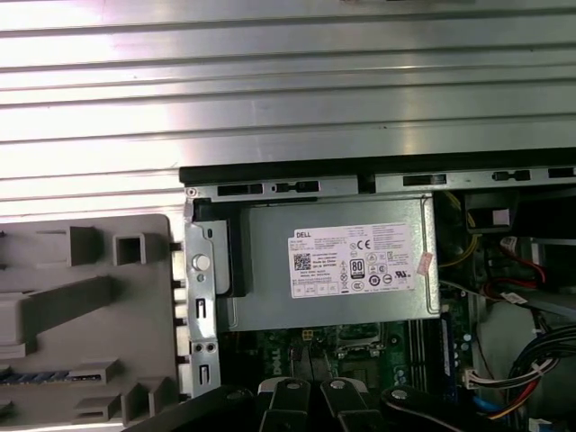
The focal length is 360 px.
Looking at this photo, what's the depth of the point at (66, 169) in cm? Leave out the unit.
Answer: 37.8
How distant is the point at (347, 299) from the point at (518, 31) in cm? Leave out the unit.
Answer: 38.2
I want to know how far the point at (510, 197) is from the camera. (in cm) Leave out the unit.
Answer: 22.6
